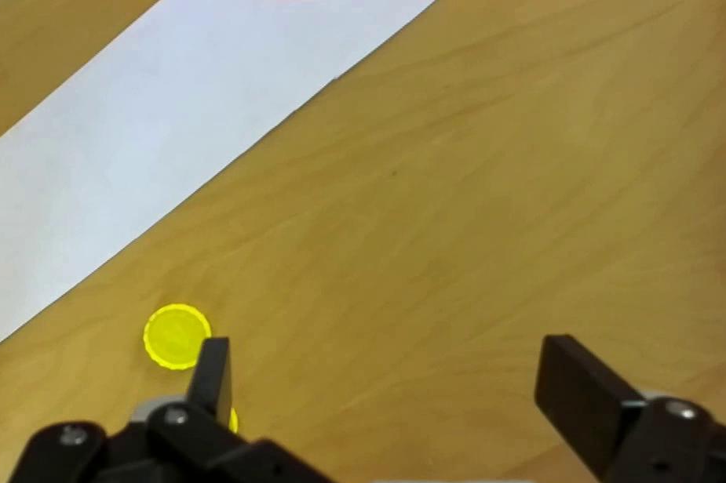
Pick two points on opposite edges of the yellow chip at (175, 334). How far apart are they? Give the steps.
Physical size ≈ 3.2 cm
Edge pixels: (159, 363), (191, 306)
Size in the image = sqrt((191 - 159)^2 + (363 - 306)^2) = 65 px
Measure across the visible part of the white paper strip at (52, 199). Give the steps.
Physical size ≈ 7.2 cm
Edge pixels: (2, 136), (103, 263)
Size in the image = sqrt((103 - 2)^2 + (263 - 136)^2) = 162 px
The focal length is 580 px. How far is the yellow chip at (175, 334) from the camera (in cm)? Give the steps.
Depth = focal length * physical size / size in the image = 580 * 3.2 / 65 = 28.6 cm
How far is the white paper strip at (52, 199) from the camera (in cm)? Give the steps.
Depth = focal length * physical size / size in the image = 580 * 7.2 / 162 = 25.8 cm
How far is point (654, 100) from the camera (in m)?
0.265
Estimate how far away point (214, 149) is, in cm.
26.5
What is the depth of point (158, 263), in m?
0.275
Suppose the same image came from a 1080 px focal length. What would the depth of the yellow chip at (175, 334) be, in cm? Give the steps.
Depth = focal length * physical size / size in the image = 1080 * 3.2 / 65 = 53.2 cm
